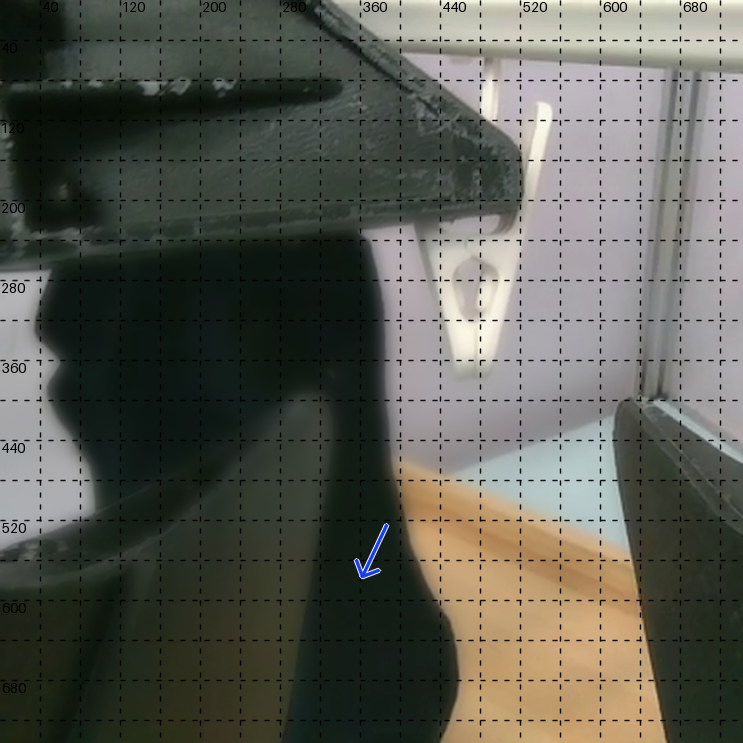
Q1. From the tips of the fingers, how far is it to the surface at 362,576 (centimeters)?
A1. The surface at 362,576 sits 10.6 centimeters from the gripper's fingertips.

